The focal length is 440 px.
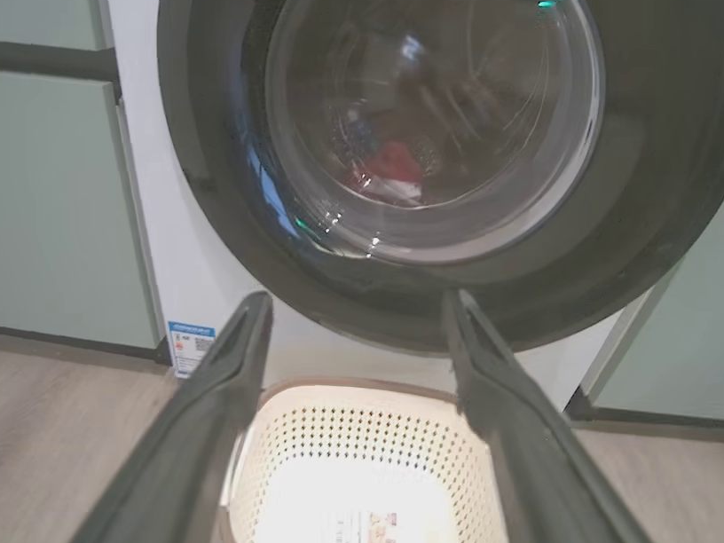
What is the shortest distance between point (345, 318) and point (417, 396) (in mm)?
151

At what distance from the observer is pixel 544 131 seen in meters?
0.429

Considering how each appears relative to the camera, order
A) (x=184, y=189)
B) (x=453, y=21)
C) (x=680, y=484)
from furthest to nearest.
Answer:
1. (x=680, y=484)
2. (x=184, y=189)
3. (x=453, y=21)

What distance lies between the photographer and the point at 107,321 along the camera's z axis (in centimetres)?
64.1

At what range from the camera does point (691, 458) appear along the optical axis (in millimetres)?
702

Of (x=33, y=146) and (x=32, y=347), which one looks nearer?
(x=33, y=146)

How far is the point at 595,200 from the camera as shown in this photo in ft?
1.356

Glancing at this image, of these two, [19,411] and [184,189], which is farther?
[19,411]

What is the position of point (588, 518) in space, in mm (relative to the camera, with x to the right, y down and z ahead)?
(30, 33, 58)

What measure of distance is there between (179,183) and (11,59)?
20.0 centimetres

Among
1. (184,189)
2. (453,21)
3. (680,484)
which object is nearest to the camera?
(453,21)

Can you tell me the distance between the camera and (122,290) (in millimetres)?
600

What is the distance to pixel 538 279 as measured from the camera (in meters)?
0.451

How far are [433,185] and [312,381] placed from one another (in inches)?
11.34

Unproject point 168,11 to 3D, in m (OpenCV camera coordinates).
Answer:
(-0.164, -0.219, 0.356)

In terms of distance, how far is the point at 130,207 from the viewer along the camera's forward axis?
51.8cm

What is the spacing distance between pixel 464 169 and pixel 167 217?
13.74 inches

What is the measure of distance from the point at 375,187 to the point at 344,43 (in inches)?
6.06

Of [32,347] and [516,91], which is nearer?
[516,91]

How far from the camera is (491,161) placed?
1.510 feet

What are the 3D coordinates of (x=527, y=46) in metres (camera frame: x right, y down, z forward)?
(0.152, -0.207, 0.389)

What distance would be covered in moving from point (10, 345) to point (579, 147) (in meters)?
0.945

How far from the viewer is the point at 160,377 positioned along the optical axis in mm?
741
